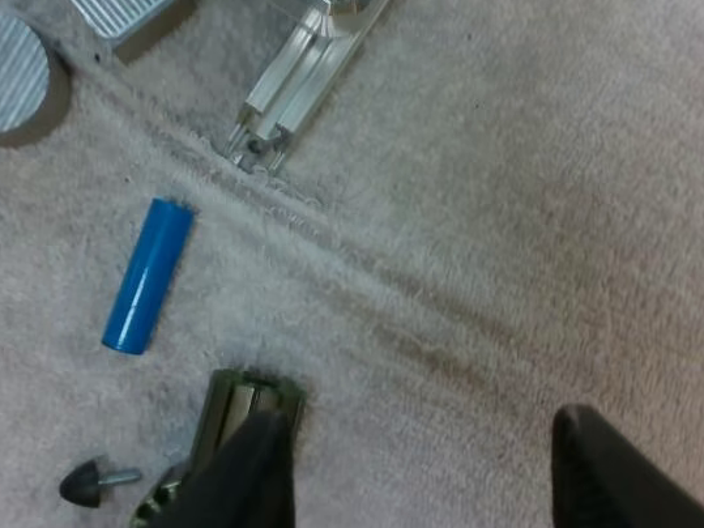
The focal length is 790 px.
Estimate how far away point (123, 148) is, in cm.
34.4
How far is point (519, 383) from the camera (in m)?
0.355
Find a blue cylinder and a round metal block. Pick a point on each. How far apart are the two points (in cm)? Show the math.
Blue cylinder: pixel (167, 224), depth ≈ 33.1 cm
Round metal block: pixel (11, 90), depth ≈ 31.3 cm
Difference in the image plane ≈ 7.6 cm
Depth difference = 33.1 − 31.3 = 1.8 cm
Distance = √(difference in the image plane² + depth difference²) = √(7.6² + 1.8²) = 7.8 cm
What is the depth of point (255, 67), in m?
0.350
